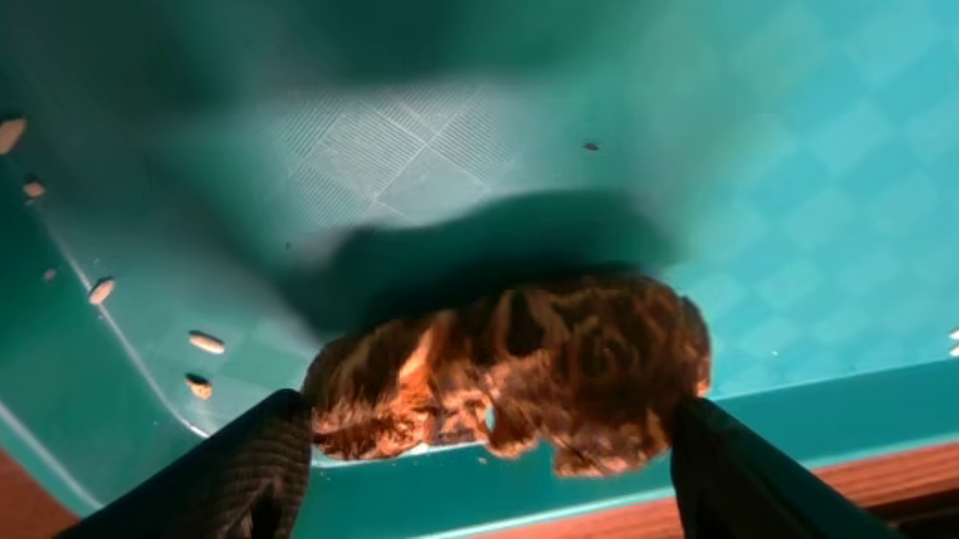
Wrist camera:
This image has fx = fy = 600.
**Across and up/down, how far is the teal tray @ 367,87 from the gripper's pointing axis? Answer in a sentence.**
The alignment correction needed for the teal tray @ 367,87 in the tool frame is 16 mm left and 52 mm up.

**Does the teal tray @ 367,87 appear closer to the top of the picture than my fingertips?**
Yes.

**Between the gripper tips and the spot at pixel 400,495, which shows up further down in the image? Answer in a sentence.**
The spot at pixel 400,495 is further down in the image.

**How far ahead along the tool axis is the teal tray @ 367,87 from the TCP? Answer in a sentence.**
The teal tray @ 367,87 lies ahead of the gripper tips, along the gripper axis, by 9 mm.

